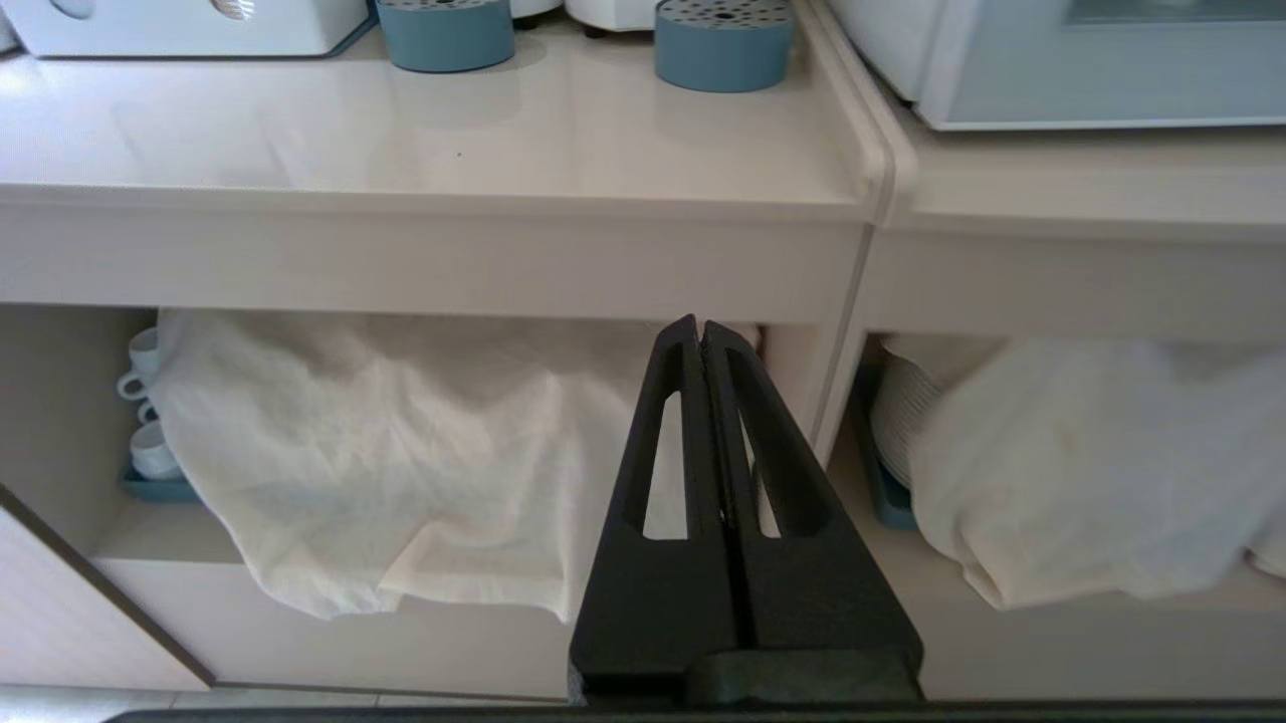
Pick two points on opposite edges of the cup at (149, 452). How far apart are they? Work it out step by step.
True size ≈ 6.7 cm
Opposite edges: (139, 428), (162, 479)
Size in the image = √((162 - 139)² + (479 - 428)²) = 56 px
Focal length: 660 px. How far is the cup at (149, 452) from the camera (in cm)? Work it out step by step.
Depth = focal length · true size / size in the image = 660 · 6.7 / 56 = 79.0 cm
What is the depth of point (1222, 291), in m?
0.43
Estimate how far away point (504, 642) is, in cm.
86.8
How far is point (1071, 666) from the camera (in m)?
0.85
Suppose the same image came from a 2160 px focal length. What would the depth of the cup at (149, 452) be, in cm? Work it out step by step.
Depth = focal length · true size / size in the image = 2160 · 6.7 / 56 = 258.4 cm
